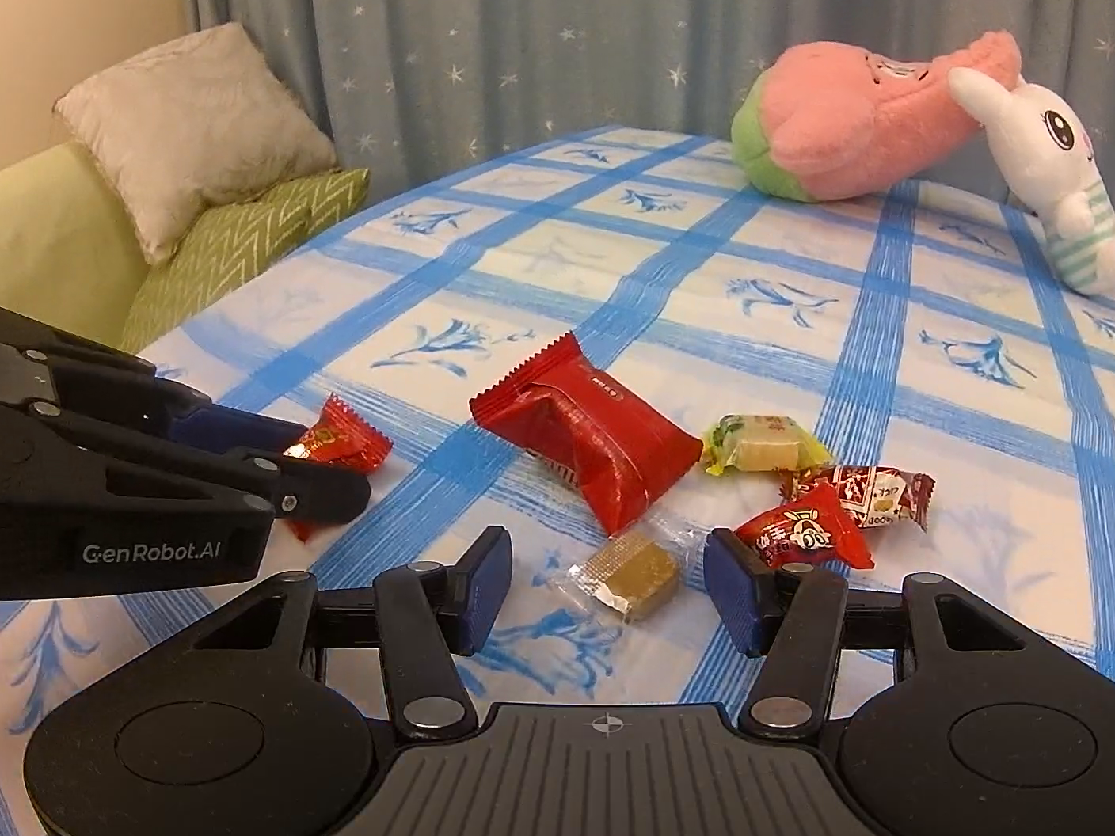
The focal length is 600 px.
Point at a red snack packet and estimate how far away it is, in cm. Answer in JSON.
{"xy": [557, 407], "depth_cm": 17.3}
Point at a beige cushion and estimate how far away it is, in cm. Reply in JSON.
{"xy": [188, 125], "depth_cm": 70.8}
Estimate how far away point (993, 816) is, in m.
0.035
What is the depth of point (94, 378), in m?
0.122
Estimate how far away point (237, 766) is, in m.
0.042
